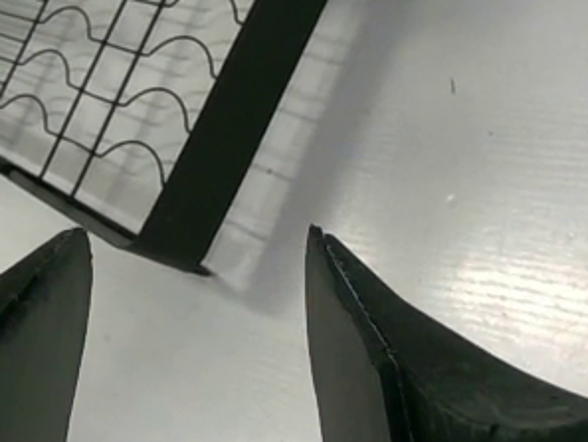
[request] Quick one: depth of the point at x=226, y=270? Use cm.
[reply] Somewhere near 44 centimetres.
[request] Is the point at x=585, y=387 or the point at x=52, y=441 the nearer one?
[reply] The point at x=52, y=441, by the look of it.
[request] Kindly provide the distance between the point at x=226, y=270 and the point at x=585, y=387. Use cm.
[reply] Roughly 19 centimetres in a straight line.
[request] If you stretched a string from the point at x=292, y=268 straight to the point at x=513, y=286, how long would it be? Use cm.
[reply] Close to 11 centimetres.
